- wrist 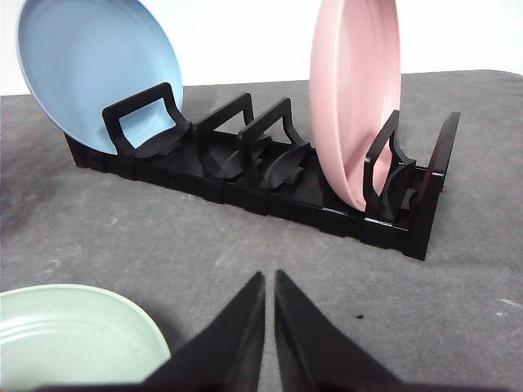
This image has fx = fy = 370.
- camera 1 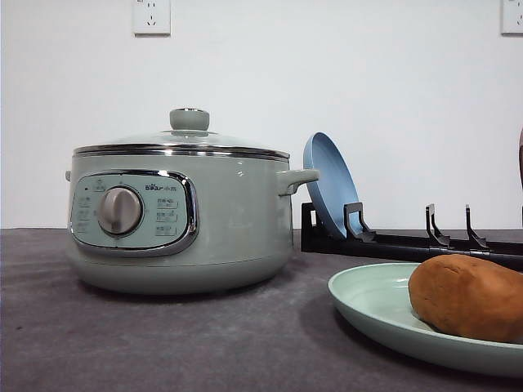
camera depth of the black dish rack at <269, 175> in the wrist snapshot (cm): 36
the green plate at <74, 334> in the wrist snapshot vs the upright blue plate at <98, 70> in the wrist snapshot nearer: green plate
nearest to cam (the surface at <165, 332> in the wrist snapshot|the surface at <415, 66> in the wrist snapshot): surface at <165, 332> in the wrist snapshot
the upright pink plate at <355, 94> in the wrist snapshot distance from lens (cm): 34
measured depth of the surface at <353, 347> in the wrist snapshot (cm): 8
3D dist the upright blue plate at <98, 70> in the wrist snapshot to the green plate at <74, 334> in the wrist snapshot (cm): 31
